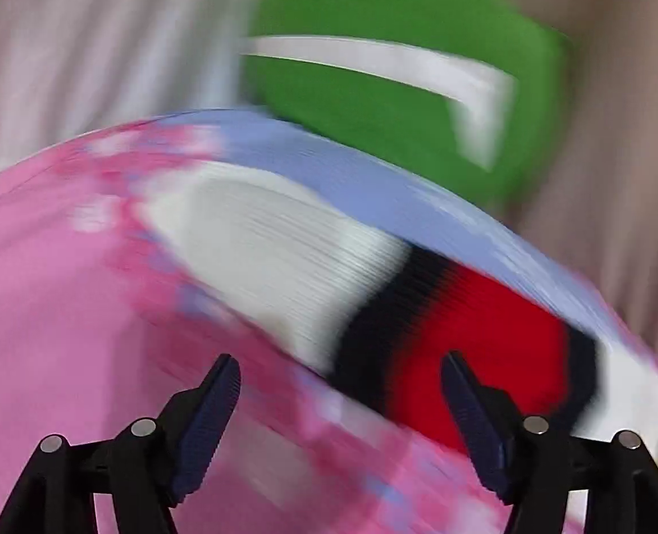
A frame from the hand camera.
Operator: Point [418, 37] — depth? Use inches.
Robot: 10.7
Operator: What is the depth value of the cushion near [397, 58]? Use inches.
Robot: 11.1
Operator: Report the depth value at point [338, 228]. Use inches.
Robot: 9.8
